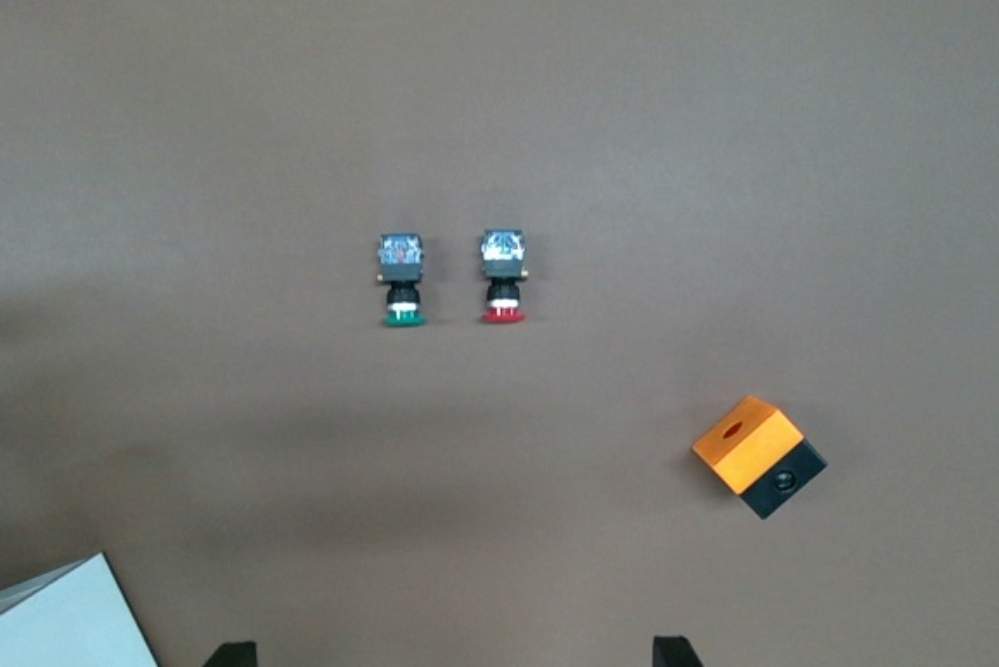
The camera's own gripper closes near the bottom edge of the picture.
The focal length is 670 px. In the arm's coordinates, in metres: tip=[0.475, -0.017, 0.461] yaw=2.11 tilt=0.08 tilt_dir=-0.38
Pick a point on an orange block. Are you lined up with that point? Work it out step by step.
Orange block: pixel (759, 458)
Going straight down, the gripper lands at: (515, 388)
Gap right in the image: about 0.202 m
Gap up in the image: about -0.048 m
Image right, in the arm's axes = (cos(yaw), sin(yaw)) = (cos(2.11), sin(2.11)) = (-0.513, 0.858)
Image up, in the arm's axes = (-sin(yaw), cos(yaw)) = (-0.858, -0.513)
Move = gap right * image right + gap up * image up = 0.202 * (-0.513, 0.858) + (-0.048) * (-0.858, -0.513) = (-0.062, 0.198) m
Goal = tip + move = (0.475, -0.017) + (-0.062, 0.198) = (0.413, 0.181) m
Length of the move = sqrt((-0.062)^2 + 0.198^2) = 0.207 m
Lined up (within 0.02 m)? 0.207 >= 0.02, so no
